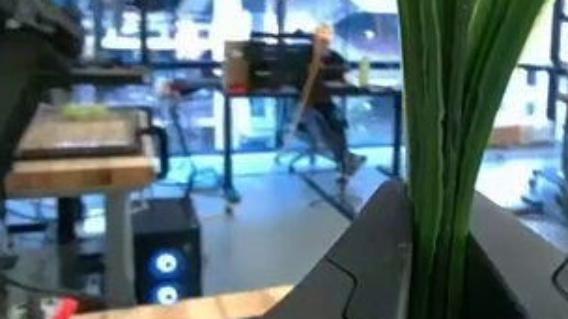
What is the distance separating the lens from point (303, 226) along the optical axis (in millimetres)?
3675

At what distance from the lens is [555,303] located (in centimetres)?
6.1

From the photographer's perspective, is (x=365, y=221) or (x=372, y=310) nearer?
(x=372, y=310)

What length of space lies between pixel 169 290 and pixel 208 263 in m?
0.951

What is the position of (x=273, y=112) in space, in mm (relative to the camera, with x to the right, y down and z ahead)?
(-61, -365, 4720)

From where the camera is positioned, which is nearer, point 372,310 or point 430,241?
point 372,310

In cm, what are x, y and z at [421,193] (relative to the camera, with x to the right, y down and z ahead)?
(2.0, 0.5, 8.8)

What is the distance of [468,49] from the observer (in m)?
0.085

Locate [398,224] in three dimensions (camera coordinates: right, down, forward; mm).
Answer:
(16, 9, 84)

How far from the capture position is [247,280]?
295.5 cm

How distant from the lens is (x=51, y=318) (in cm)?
63.9

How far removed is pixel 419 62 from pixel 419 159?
0.047 ft

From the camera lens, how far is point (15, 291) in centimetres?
63.6

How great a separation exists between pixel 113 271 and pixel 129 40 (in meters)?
2.964

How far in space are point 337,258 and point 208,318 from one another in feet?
2.340

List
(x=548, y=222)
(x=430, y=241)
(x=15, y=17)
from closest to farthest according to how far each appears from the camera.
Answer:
(x=430, y=241), (x=15, y=17), (x=548, y=222)

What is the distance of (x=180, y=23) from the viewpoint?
4490 mm

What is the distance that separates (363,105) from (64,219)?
239.0 centimetres

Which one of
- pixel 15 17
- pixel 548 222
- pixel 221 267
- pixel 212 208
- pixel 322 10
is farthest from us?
pixel 322 10

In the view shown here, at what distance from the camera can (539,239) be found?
7.7 cm

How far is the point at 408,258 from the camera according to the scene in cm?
7.5

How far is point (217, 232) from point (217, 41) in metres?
1.592

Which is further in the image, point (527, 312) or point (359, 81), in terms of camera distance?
point (359, 81)
